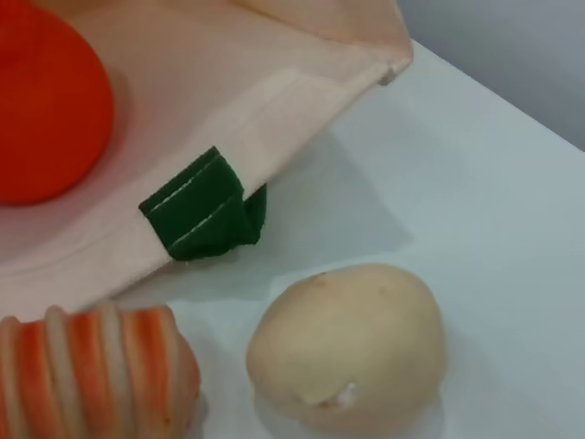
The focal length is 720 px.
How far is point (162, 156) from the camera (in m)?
0.301
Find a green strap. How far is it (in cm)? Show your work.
Position in the image: (200, 214)
Endpoints: (167, 249), (242, 188)
Size in pixels = sqrt((242 - 167)^2 + (249 - 188)^2) = 97 px
Physical size ≈ 3.5 cm
Depth = focal length * physical size / size in pixels = 720 * 3.5 / 97 = 26.0 cm
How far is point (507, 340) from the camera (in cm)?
25.7
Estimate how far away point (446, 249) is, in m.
0.287
